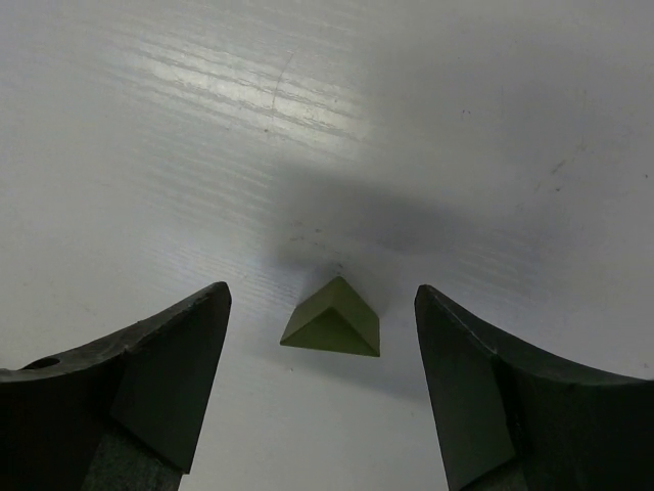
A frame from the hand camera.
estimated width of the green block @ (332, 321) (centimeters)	4
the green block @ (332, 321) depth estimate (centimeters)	15
